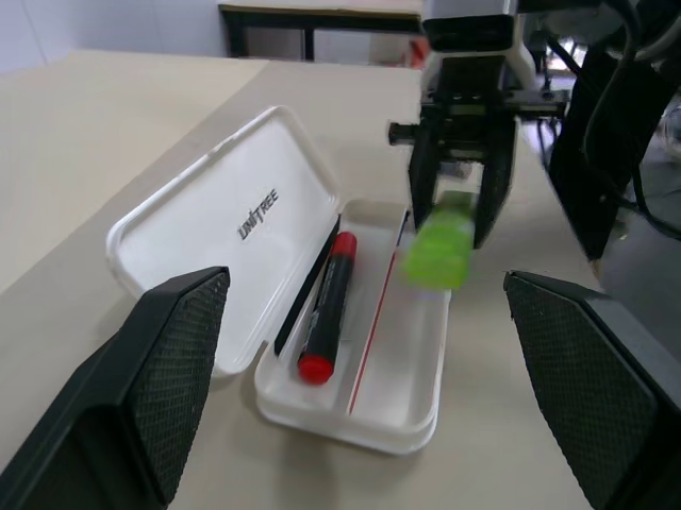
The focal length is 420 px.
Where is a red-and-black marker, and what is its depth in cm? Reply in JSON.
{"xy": [315, 361], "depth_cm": 20.5}
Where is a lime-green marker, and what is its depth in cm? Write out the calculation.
Position in the image: (438, 255)
Edges: (418, 234), (472, 245)
Apparent size = √((472 − 418)² + (245 − 234)²) = 55 px
True size ≈ 2.8 cm
Distance from the camera = focal length × true size ÷ apparent size = 420 × 2.8 ÷ 55 = 21.4 cm
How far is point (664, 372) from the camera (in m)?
0.060
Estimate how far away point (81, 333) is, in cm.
23.7
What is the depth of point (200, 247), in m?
0.194
